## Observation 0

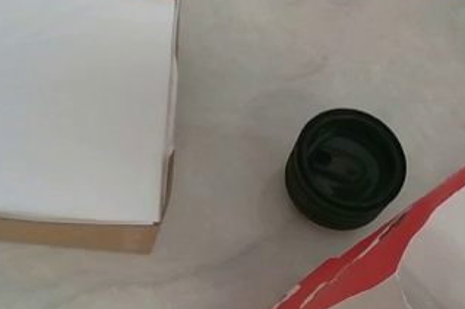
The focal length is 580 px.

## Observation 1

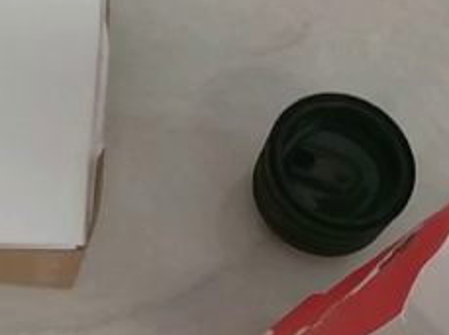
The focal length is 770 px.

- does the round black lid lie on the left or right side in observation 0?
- Right.
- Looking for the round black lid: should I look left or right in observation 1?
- Right.
